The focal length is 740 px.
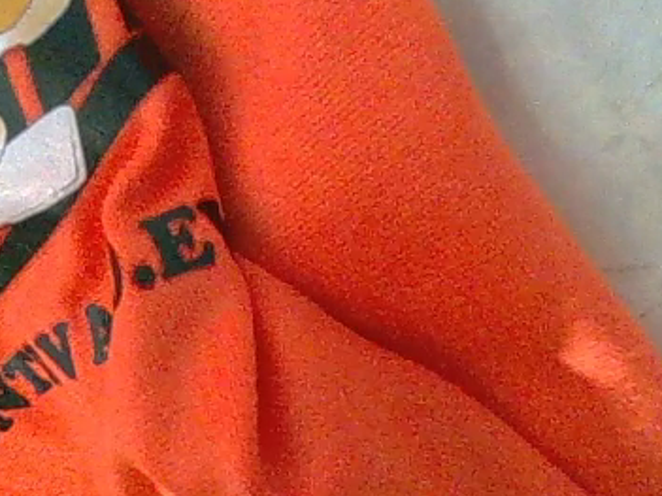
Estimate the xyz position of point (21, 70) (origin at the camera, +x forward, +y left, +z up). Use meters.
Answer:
(0.069, 0.029, 0.017)

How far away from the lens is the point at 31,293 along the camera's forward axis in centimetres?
7.4

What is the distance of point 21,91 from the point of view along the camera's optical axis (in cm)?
7.0

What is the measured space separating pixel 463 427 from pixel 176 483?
0.091 feet

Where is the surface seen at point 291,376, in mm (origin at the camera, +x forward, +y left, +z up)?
(68, 4, -12)

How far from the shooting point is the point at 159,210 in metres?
0.069

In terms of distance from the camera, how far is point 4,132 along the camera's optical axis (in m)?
0.071

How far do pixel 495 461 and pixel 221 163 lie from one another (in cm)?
3.7

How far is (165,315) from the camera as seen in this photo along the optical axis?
69 millimetres

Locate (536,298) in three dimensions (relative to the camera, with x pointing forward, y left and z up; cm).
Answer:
(6.4, -1.7, -0.4)

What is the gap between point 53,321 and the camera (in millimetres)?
74

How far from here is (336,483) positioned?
0.067 meters

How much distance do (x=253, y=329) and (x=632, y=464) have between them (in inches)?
1.44

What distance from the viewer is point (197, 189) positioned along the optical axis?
69 mm

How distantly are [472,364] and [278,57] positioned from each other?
1.28 inches

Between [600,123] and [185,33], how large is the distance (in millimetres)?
36

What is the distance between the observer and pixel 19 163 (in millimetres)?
71

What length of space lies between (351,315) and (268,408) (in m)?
0.012

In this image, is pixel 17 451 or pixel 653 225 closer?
pixel 653 225
